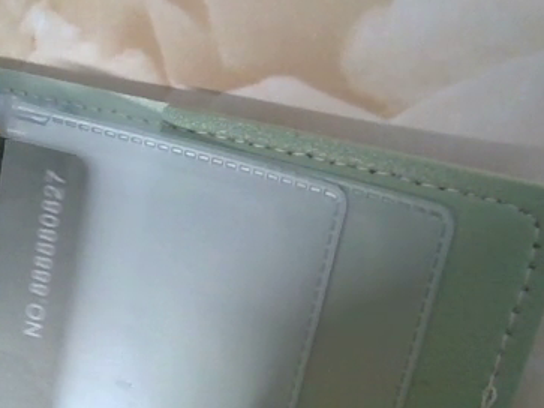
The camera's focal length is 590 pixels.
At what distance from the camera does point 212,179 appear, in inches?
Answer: The depth is 3.4 inches.
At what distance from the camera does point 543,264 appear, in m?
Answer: It's 0.077 metres away.
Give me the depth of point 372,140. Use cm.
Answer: I'd estimate 8.6 centimetres.
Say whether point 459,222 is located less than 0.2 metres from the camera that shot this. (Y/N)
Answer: Y.
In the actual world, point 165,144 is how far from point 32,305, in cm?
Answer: Just about 3.4 centimetres.
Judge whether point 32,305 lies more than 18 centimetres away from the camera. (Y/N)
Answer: N.
